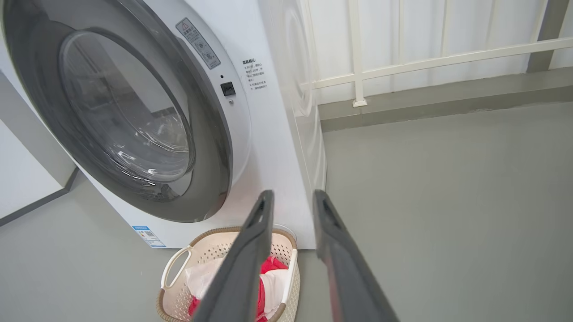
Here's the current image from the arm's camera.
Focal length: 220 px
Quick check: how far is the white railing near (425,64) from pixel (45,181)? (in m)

Around 2.74 meters

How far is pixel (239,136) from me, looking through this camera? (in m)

Around 0.46 meters

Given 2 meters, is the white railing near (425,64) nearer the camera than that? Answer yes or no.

Yes

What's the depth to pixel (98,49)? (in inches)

Around 15 inches

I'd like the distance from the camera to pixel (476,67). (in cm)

Around 118 centimeters

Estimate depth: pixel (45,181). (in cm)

Around 163 centimeters

